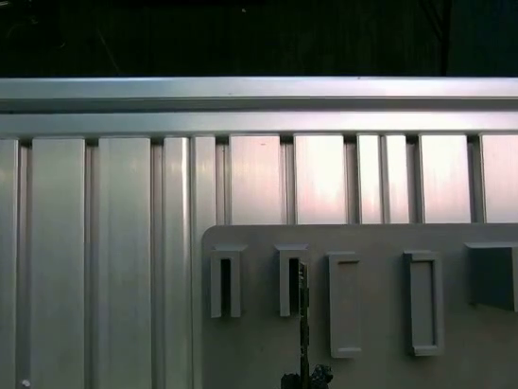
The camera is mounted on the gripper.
the grey fixture block near (423,264) camera distance ... 215 mm
the grey fixture block near (423,264) estimated length ... 58 mm
the grey fixture block near (423,264) measured width ... 20 mm
